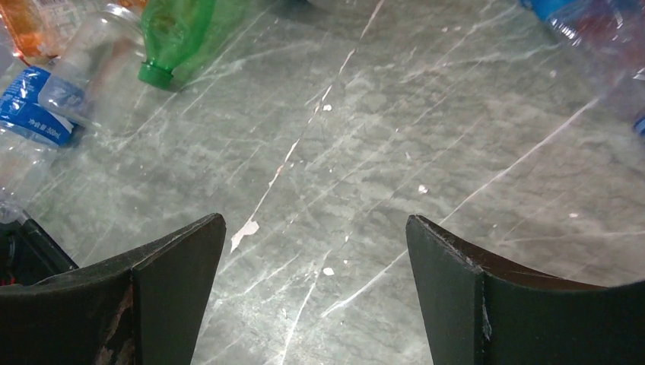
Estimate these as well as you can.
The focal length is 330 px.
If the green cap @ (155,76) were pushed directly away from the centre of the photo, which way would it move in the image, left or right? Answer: left
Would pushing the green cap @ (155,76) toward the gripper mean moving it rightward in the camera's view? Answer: yes
